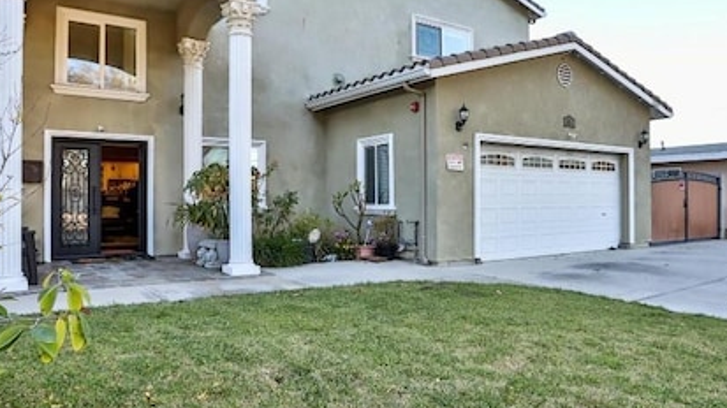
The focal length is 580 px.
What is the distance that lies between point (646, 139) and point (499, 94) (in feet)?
15.4

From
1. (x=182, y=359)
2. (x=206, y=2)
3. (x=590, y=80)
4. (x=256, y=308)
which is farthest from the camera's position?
(x=590, y=80)

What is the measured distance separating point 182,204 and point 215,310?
5.18 metres

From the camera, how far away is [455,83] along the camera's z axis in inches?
394

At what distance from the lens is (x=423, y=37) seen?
1417cm

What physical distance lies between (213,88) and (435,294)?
674 centimetres

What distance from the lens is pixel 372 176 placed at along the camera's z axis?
1148 centimetres

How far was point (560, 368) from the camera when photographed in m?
4.15

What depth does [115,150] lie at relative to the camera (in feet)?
36.4

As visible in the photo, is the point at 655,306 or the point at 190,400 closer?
the point at 190,400

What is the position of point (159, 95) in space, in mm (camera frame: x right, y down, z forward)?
(-3868, -2062, 10970)

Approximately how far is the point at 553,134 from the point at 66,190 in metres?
9.19

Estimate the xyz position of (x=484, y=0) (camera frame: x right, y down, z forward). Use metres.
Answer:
(3.24, -5.43, 15.18)

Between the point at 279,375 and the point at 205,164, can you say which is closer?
the point at 279,375

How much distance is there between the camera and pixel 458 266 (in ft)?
32.4

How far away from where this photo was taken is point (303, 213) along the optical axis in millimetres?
11943

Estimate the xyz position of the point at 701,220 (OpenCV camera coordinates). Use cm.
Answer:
(923, 45, 1567)

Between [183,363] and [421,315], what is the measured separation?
248cm

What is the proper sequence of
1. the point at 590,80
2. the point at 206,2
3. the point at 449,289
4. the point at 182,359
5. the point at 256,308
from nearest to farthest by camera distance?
the point at 182,359
the point at 256,308
the point at 449,289
the point at 206,2
the point at 590,80

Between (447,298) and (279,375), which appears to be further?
(447,298)

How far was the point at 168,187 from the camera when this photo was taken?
36.1 feet

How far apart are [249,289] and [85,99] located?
209 inches

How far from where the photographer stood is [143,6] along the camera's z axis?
10.5 m
